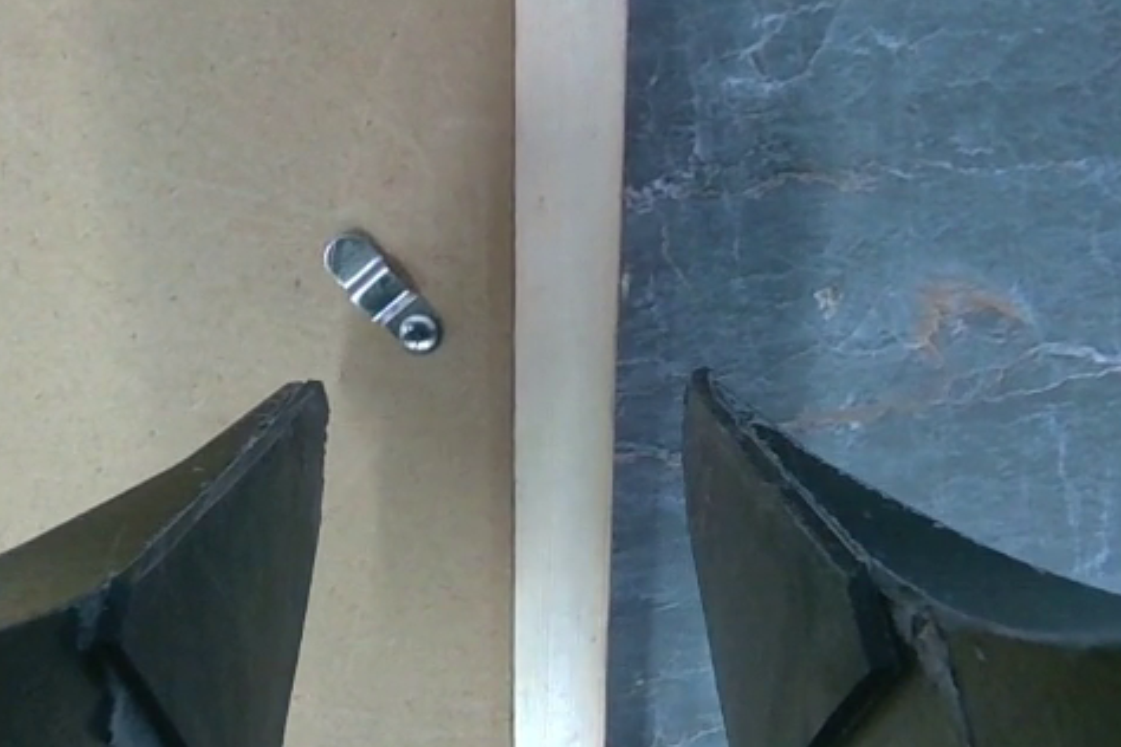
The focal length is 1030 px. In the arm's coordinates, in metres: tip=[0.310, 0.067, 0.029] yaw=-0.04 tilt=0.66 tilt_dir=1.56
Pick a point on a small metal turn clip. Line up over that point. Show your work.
Small metal turn clip: pixel (374, 282)
Spot straight below the gripper: (506, 358)
Offset right in the image: about -0.022 m
Offset up in the image: about 0.013 m
Image right, in the arm's axes = (cos(yaw), sin(yaw)) = (cos(-0.04), sin(-0.04)) = (0.999, -0.040)
Image up, in the arm's axes = (-sin(yaw), cos(yaw)) = (0.040, 0.999)
Move = offset right * image right + offset up * image up = -0.022 * (0.999, -0.040) + 0.013 * (0.040, 0.999) = (-0.021, 0.014) m
Target = tip + move = (0.310, 0.067) + (-0.021, 0.014) = (0.289, 0.081) m
Distance to move = sqrt((-0.021)^2 + 0.014^2) = 0.025 m
Lined up already (within 0.02 m)? 0.025 >= 0.02, so no
